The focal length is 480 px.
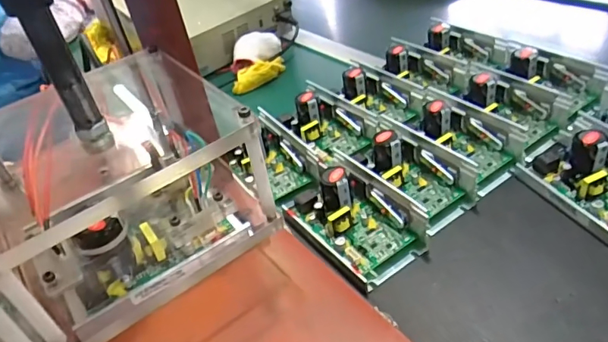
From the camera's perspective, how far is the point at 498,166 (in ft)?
1.607

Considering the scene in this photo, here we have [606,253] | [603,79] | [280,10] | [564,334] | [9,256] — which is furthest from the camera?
[280,10]

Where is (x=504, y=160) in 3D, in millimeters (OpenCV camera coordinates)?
(204, -11, 492)

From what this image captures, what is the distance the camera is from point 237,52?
0.908 meters

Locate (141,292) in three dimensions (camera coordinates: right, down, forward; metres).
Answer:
(-0.107, 0.080, 0.319)

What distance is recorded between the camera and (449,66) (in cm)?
61.1

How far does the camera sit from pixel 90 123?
26.8 cm

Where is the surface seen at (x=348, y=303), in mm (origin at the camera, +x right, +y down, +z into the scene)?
(29, 85, 311)

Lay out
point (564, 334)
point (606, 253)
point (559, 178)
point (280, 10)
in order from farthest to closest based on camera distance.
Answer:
1. point (280, 10)
2. point (559, 178)
3. point (606, 253)
4. point (564, 334)

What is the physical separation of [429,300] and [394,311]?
0.031 m

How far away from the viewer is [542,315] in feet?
1.233

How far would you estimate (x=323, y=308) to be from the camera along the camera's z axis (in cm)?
31.3

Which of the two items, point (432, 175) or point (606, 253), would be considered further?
point (432, 175)

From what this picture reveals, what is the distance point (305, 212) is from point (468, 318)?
175mm

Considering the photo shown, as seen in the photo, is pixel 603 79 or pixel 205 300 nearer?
pixel 205 300

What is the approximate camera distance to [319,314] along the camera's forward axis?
0.310m

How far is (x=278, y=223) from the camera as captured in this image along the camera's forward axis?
12.58 inches

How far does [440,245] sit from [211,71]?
0.629 m

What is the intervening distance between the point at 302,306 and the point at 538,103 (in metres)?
0.369

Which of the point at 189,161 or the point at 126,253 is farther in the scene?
the point at 126,253

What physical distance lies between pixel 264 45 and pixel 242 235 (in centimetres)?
62.1

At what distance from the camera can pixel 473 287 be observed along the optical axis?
1.326ft

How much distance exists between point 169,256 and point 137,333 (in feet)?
0.177
